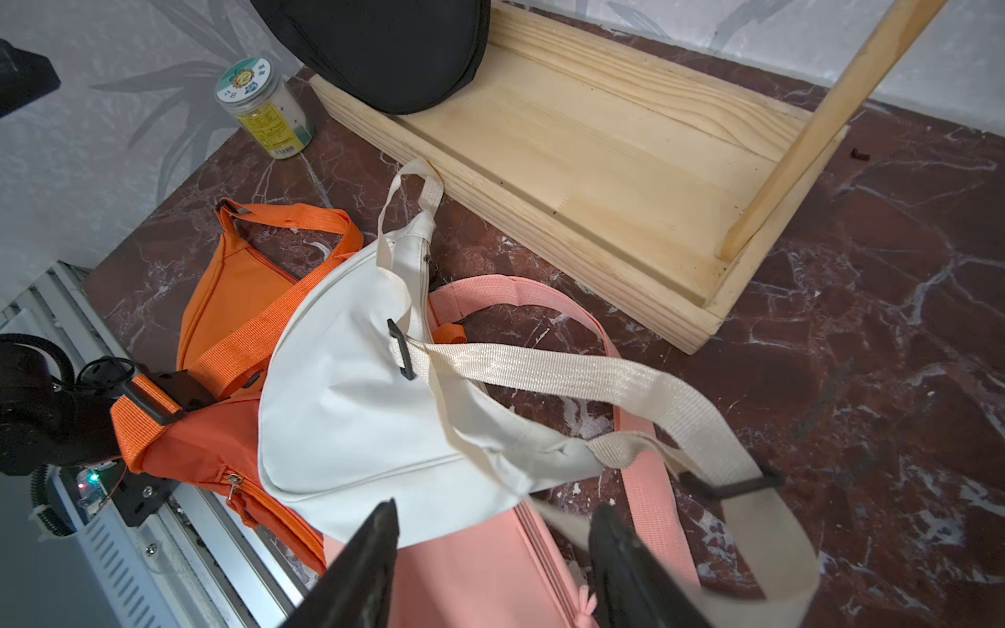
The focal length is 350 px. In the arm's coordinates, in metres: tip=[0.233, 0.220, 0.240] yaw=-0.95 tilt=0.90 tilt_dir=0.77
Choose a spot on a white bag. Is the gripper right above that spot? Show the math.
White bag: at (348, 412)
Spot straight below the gripper: (540, 496)
Offset right in the image ≈ -0.118 m
Offset up in the image ≈ 0.047 m
Image right, in the arm's axes = (cos(yaw), sin(yaw)) = (cos(-0.95), sin(-0.95)) = (0.582, -0.813)
Image up, in the arm's axes = (-sin(yaw), cos(yaw)) = (0.813, 0.582)
Move = offset right × image right + offset up × image up = -0.118 × (0.582, -0.813) + 0.047 × (0.813, 0.582) = (-0.030, 0.123) m
Target = tip + move = (0.233, 0.220) + (-0.030, 0.123) = (0.203, 0.343) m
Length of the move = √((-0.030)² + 0.123²) = 0.127 m
Lined up (within 0.02 m)? 0.127 ≥ 0.02, so no
